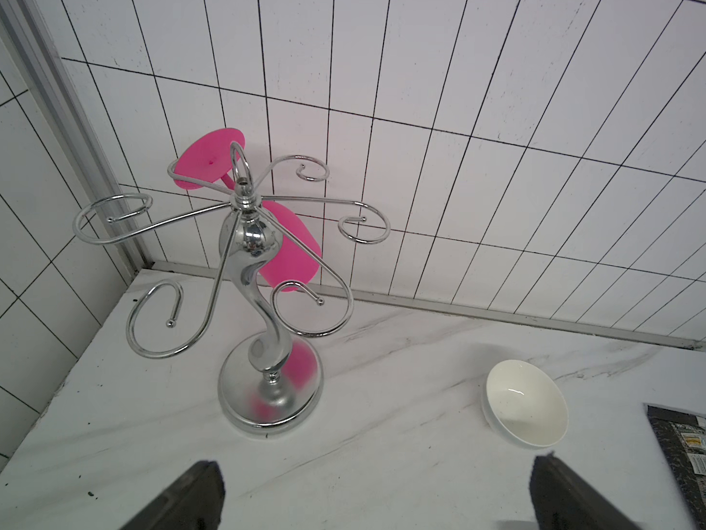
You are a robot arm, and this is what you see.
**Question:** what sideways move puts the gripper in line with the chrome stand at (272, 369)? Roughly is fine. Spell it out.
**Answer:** Five inches left.

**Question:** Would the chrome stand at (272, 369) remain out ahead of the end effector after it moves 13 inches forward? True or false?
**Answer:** False.

